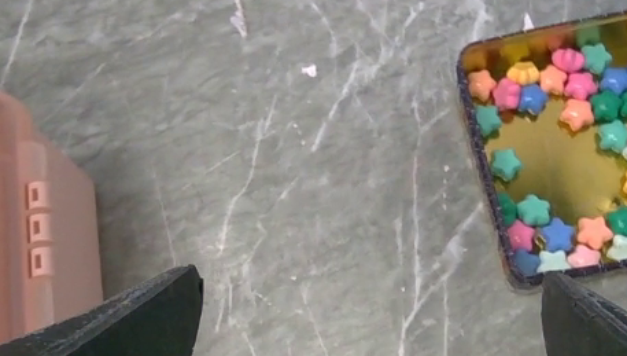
Tell me if the spot at column 54, row 301 is nearer to the camera than 48 centimeters. Return a boolean. -> true
Determine whether the spot at column 430, row 28 or the spot at column 545, row 232 is closer to the camera. -> the spot at column 545, row 232
Could you tell me how far apart the spot at column 81, row 259 and the spot at column 545, row 232 really are? -> about 30.6 centimeters
Where along the depth axis is the spot at column 81, row 259, counting from the camera? -> about 40.1 centimeters
Which is the far one, the spot at column 275, row 312 or the spot at column 88, row 22? -> the spot at column 88, row 22
How far away does the spot at column 602, row 123 sit from the point where this was shot? -> about 42.0 centimeters
In three-dimensional space, how far apart are the spot at column 88, row 22 and the spot at column 275, row 312? -> about 30.3 centimeters
